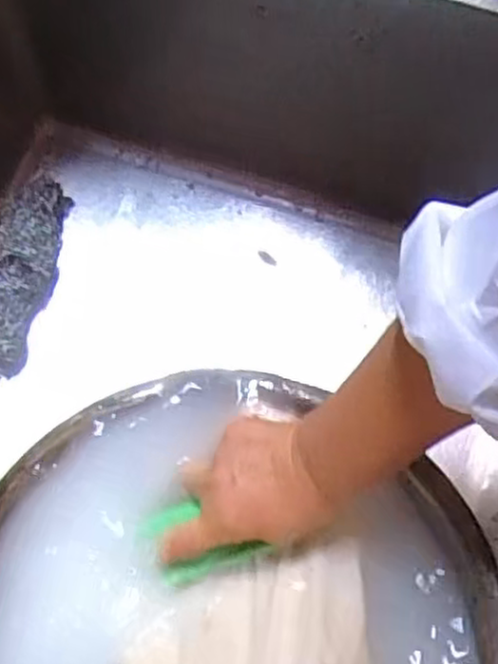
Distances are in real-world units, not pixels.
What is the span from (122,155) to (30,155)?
0.086 meters

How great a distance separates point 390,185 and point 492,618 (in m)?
0.357

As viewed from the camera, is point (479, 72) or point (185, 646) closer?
point (185, 646)

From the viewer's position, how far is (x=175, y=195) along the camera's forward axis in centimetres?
69.2

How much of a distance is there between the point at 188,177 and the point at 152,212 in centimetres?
4.5

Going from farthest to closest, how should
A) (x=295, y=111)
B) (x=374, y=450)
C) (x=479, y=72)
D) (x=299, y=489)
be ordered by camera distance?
1. (x=295, y=111)
2. (x=479, y=72)
3. (x=299, y=489)
4. (x=374, y=450)

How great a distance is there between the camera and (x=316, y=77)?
568mm

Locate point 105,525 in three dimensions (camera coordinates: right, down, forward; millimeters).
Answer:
(-92, 125, 479)

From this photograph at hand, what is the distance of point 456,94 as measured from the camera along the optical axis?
53.3 cm

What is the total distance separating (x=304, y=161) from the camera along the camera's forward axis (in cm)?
66.0

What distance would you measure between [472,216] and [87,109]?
0.436 metres

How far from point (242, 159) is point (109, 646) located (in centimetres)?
41.9

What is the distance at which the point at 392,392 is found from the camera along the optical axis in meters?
0.375

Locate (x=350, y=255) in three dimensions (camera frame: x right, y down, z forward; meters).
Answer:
(0.088, -0.066, 0.668)

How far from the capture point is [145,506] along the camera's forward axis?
486 mm

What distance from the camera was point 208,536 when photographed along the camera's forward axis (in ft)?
1.509

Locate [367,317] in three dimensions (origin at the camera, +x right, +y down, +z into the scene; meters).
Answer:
(0.101, -0.012, 0.652)

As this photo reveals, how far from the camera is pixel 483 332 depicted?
309 millimetres

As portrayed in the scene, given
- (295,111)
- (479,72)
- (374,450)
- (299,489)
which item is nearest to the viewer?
(374,450)

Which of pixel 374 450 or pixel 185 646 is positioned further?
pixel 185 646

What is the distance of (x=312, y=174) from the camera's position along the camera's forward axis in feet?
2.196

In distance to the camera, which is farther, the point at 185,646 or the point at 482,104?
the point at 482,104

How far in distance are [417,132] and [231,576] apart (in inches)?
13.88
